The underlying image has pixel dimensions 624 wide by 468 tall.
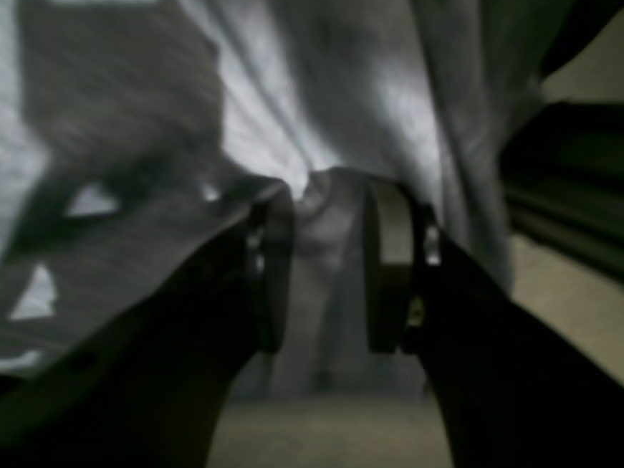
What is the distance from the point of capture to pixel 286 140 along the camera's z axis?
10.4cm

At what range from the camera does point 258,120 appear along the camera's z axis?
0.102m

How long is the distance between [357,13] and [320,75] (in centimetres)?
2.0

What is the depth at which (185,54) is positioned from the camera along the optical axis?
0.097m

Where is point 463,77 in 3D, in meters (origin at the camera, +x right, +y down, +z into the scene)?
(0.045, -0.047, 0.114)

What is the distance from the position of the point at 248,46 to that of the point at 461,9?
6.1cm

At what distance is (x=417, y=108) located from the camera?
0.358ft

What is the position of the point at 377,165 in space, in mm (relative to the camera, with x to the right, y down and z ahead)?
(18, -19, 107)

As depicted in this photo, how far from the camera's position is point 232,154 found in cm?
10.5

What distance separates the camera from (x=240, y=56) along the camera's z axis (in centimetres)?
9.6

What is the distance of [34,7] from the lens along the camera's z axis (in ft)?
0.284

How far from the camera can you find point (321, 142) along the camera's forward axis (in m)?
0.106

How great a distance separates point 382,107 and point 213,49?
1.82 inches

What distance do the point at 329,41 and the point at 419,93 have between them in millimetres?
28

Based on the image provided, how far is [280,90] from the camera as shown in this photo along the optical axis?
100 mm

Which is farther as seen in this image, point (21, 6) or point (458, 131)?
point (458, 131)

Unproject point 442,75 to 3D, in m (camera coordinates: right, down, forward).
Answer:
(0.039, -0.047, 0.113)

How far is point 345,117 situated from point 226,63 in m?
0.033

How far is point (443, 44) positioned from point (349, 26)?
2.8 cm
